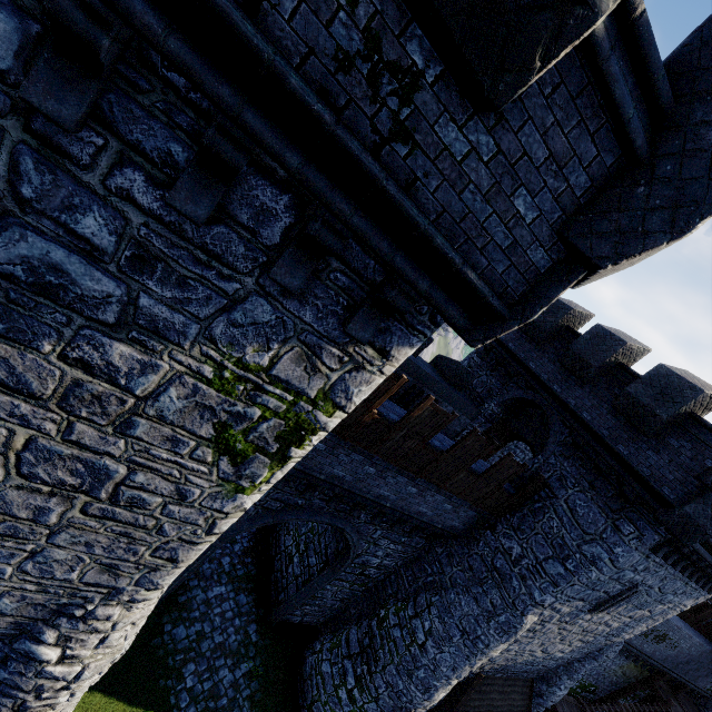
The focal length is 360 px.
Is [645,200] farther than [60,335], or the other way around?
[60,335]

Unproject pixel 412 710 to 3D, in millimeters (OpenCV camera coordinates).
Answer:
(1893, 11936, 11992)

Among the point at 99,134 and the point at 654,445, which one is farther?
the point at 654,445

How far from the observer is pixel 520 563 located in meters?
11.5

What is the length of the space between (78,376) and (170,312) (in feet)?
4.14

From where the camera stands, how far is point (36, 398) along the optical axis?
12.4ft

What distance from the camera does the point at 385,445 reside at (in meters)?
9.21

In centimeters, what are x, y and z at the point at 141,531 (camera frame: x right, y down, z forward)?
(-318, 260, 528)

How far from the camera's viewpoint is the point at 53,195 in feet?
9.38

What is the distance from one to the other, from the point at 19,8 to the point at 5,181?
1.14m

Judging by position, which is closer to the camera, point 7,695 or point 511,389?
point 7,695

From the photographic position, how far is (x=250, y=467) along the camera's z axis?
5016mm

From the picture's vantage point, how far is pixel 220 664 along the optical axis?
491 inches

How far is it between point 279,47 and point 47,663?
960 centimetres

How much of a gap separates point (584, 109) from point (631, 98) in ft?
1.27

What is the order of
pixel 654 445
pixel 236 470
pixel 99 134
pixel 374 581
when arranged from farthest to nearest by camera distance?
pixel 374 581
pixel 654 445
pixel 236 470
pixel 99 134

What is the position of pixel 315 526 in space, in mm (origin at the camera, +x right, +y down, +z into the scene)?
(-1794, 7544, 15727)

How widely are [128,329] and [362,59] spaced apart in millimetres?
3137

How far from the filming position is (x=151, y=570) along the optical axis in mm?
5855

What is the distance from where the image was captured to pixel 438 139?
2.76m

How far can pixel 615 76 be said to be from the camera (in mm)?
2688

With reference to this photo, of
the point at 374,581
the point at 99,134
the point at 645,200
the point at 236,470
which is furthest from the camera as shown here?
the point at 374,581

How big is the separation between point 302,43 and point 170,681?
16121mm
